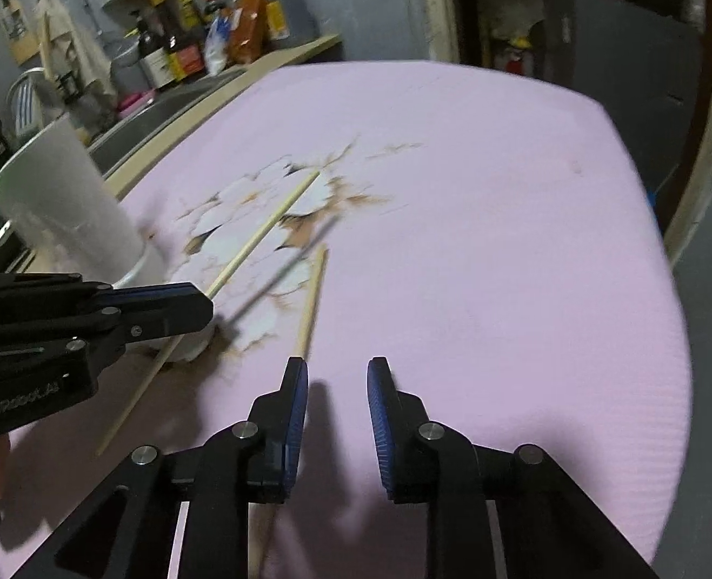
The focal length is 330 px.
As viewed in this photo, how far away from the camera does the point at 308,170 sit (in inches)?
9.20

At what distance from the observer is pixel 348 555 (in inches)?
3.62

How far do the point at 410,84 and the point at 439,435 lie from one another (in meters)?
0.340

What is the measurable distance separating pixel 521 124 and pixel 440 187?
120 mm

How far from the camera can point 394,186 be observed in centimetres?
20.8

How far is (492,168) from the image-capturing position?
0.663ft

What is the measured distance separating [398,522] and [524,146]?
249mm

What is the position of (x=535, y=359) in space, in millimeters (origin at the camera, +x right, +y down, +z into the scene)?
(75, 29, 123)

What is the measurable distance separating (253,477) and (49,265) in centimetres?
21.9

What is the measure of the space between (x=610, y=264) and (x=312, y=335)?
0.161m

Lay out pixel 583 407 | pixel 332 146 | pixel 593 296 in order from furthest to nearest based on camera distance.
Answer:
pixel 332 146
pixel 593 296
pixel 583 407

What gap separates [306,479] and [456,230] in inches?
5.60

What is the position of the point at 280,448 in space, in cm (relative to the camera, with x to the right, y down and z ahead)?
(-1.8, 3.9, 7.3)

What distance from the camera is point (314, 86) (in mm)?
347

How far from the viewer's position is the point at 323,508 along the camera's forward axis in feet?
0.344

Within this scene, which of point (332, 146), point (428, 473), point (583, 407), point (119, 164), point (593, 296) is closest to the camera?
point (428, 473)

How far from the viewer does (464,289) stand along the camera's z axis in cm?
15.1

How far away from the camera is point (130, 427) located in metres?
0.133

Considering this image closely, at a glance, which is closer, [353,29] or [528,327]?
[528,327]

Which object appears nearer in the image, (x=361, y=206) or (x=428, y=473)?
(x=428, y=473)

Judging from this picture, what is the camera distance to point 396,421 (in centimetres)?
8.4

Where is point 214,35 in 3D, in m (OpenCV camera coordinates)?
(-0.303, -0.568, 0.531)

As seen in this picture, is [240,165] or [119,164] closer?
[240,165]
